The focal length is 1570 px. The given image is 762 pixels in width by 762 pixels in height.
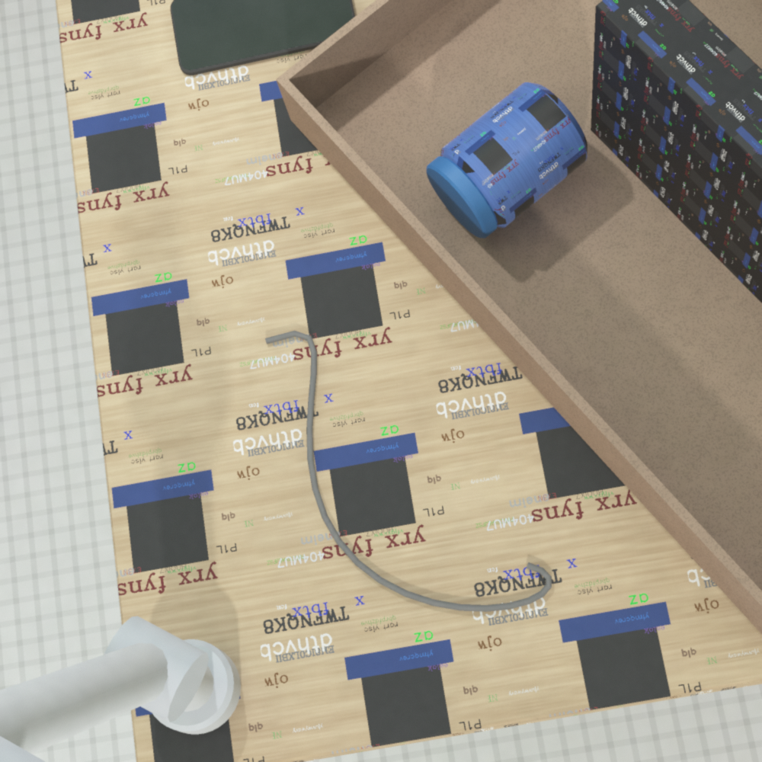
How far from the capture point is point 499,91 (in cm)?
134.1

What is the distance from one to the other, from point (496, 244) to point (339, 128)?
174 mm

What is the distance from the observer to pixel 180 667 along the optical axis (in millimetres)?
1064

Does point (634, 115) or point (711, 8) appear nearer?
point (634, 115)

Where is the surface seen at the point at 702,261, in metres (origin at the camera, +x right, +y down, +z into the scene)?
(0.262, -0.097, 1.277)

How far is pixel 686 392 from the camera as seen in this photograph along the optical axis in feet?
4.092

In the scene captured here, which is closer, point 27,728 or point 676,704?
point 27,728

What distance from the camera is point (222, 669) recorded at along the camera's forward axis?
119.1 centimetres

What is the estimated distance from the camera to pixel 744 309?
126.2 cm

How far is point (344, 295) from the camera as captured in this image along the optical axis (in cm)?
130.6

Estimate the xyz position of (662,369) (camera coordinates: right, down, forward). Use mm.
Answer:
(225, -9, 1255)

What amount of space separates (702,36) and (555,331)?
274 millimetres

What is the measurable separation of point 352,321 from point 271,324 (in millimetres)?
68

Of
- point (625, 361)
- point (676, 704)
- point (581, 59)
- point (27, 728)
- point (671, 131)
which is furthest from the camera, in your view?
point (676, 704)

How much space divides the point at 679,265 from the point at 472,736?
39.91 inches

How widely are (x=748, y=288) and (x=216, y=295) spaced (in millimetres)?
439

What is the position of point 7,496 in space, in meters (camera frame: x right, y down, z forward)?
(-0.543, 0.168, 2.278)

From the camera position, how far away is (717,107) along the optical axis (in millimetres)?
1095

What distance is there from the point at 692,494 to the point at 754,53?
0.387 meters

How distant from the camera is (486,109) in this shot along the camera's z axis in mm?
1338

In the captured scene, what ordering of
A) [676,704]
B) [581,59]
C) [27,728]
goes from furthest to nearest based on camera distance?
[676,704] > [581,59] > [27,728]

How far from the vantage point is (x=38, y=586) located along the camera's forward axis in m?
2.234

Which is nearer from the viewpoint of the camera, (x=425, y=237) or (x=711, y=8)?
(x=425, y=237)
